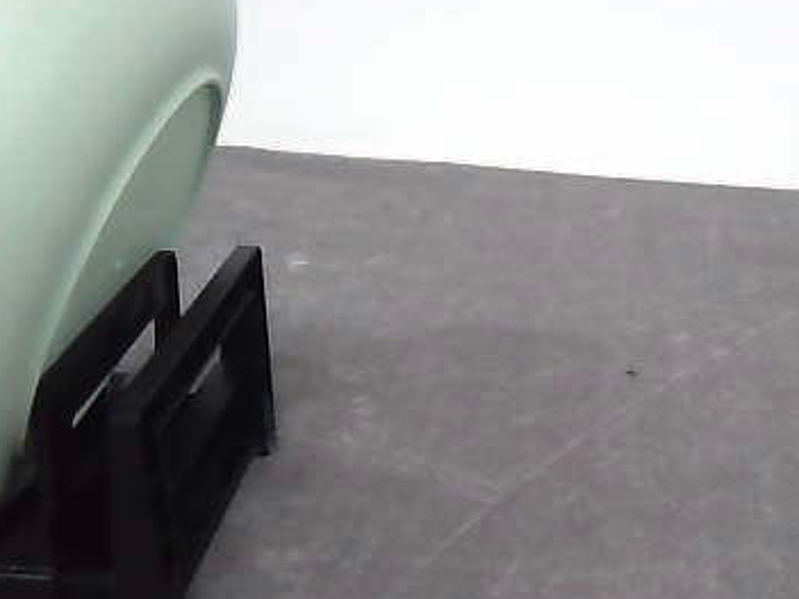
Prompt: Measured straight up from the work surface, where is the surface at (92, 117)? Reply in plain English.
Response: It's 5.8 in up.

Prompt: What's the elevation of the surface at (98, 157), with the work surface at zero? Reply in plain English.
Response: Its height is 5.5 in.

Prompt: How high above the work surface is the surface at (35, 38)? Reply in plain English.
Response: It's 6.5 in up.

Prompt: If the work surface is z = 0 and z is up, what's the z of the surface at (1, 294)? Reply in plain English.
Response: It's 4.6 in up.

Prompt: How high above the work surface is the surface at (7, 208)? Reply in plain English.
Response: Its height is 5.3 in.

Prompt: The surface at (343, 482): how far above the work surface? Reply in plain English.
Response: Its height is 0.0 in.

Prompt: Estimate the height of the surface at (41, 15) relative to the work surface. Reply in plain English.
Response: Its height is 6.6 in.

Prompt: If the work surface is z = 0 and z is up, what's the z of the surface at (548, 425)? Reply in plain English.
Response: Its height is 0.0 in.

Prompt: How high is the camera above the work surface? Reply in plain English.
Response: The camera is at 8.4 in.

